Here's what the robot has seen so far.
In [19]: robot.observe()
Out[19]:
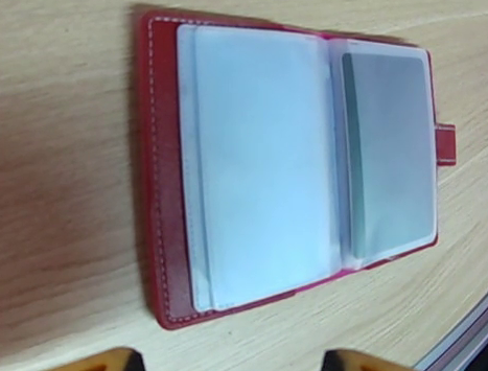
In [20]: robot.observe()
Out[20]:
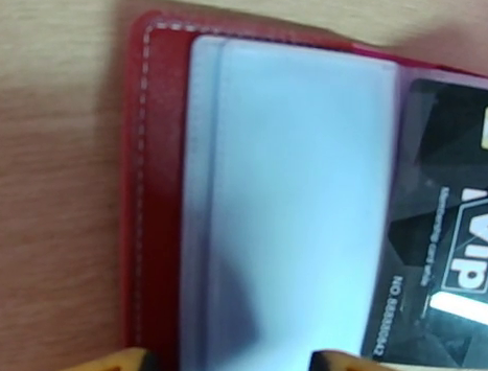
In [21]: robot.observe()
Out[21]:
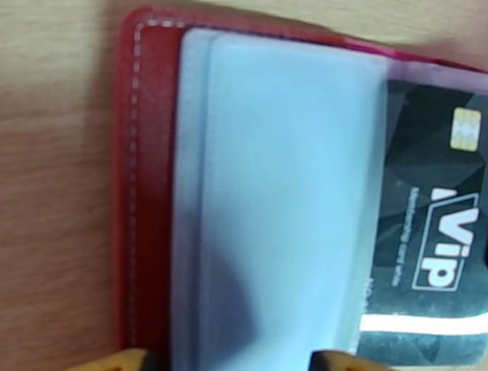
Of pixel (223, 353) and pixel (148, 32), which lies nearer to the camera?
pixel (148, 32)

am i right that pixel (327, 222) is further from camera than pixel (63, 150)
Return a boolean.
true

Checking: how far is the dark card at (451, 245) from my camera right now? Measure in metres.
0.117 m

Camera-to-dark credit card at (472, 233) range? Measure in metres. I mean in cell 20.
0.113 m

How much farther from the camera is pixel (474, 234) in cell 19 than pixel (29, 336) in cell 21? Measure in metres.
0.178 m

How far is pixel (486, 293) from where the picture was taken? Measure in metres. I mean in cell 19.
0.281 m

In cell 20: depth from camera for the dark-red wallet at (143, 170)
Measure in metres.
0.085 m

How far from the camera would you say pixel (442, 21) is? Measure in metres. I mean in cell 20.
0.134 m

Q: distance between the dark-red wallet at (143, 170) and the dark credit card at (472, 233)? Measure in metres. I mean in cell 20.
0.091 m

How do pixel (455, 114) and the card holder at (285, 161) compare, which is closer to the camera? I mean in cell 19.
the card holder at (285, 161)

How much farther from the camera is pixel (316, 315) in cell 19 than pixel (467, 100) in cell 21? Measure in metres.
0.074 m

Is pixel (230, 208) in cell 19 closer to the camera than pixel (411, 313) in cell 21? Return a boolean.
false

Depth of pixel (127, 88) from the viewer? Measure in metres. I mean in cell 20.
0.084 m

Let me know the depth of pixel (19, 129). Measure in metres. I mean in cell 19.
0.117 m

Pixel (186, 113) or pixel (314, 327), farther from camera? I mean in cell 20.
pixel (314, 327)

